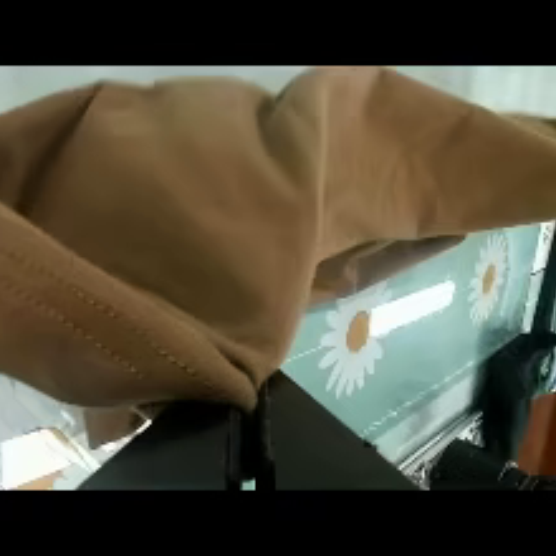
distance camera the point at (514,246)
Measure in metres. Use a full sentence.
The camera is separated from the point at (514,246) by 0.832 m.
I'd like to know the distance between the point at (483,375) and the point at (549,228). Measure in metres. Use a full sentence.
Taking depth into account, the point at (483,375) and the point at (549,228) are 0.267 m apart.
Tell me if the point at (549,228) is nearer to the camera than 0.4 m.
no
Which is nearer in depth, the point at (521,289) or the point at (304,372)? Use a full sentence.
Of the point at (521,289) and the point at (304,372), nearest the camera position is the point at (304,372).
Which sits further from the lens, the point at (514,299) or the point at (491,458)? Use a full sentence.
From the camera's viewpoint, the farther of the point at (491,458) and the point at (514,299) is the point at (514,299).
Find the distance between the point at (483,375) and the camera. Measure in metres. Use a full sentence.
The image puts the point at (483,375) at a depth of 0.838 m.
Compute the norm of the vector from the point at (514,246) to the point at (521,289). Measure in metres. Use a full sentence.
Going straight from the point at (514,246) to the point at (521,289) covers 0.091 m.
